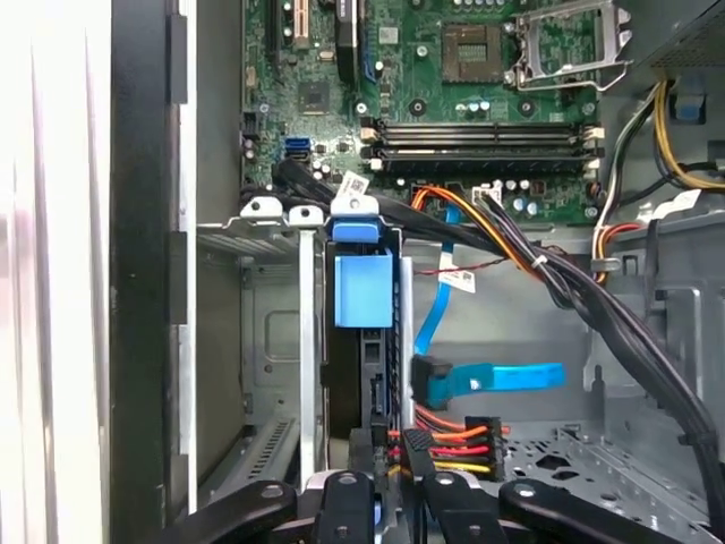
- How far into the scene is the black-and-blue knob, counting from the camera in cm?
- I can't find the black-and-blue knob in this picture.
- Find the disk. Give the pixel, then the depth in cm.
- (363, 290), 16.5 cm
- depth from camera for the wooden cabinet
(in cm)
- I don't see a wooden cabinet.
